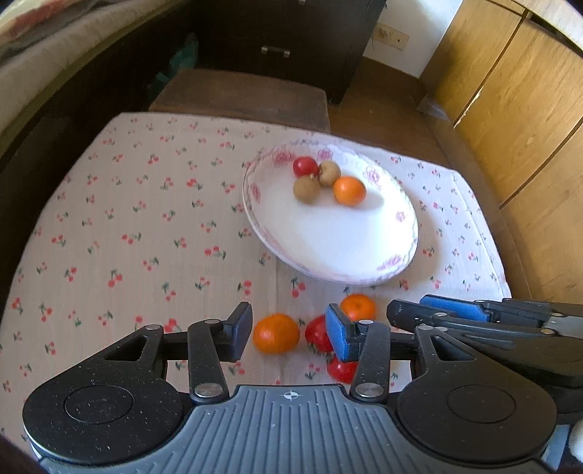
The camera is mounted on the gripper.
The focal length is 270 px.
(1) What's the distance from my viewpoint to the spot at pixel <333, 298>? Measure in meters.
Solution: The estimated depth of the spot at pixel <333, 298> from the camera is 0.245 m.
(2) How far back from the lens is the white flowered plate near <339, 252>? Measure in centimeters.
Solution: In camera coordinates, the white flowered plate near <339, 252> has a depth of 26.6 cm.
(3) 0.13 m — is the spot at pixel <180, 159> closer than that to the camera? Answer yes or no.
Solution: no
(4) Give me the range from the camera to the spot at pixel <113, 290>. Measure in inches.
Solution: Relative to the camera, the spot at pixel <113, 290> sits at a depth of 7.6 in.
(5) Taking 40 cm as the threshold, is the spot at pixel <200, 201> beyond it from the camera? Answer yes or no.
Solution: no
